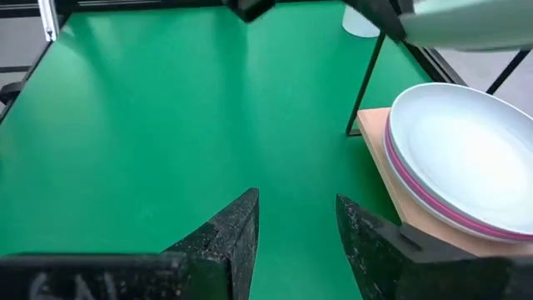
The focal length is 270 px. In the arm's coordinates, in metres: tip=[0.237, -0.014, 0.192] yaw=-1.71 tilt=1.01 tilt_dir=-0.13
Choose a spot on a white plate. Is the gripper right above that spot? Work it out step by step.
White plate: pixel (461, 133)
Where the gripper would land: (278, 292)
Gap right in the picture ≈ 0.203 m
Gap up in the picture ≈ 0.146 m
Picture right, in the arm's axes = (cos(yaw), sin(yaw)) = (cos(-1.71), sin(-1.71)) = (-0.139, -0.990)
Picture up, in the arm's axes = (-sin(yaw), cos(yaw)) = (0.990, -0.139)
Move = gap right × picture right + gap up × picture up = 0.203 × (-0.139, -0.990) + 0.146 × (0.990, -0.139) = (0.116, -0.221) m
Goal = tip + move = (0.237, -0.014) + (0.116, -0.221) = (0.353, -0.235) m
Distance to move = √(0.116² + (-0.221)²) = 0.250 m
Lined up (within 0.02 m)? 0.250 ≥ 0.02, so no
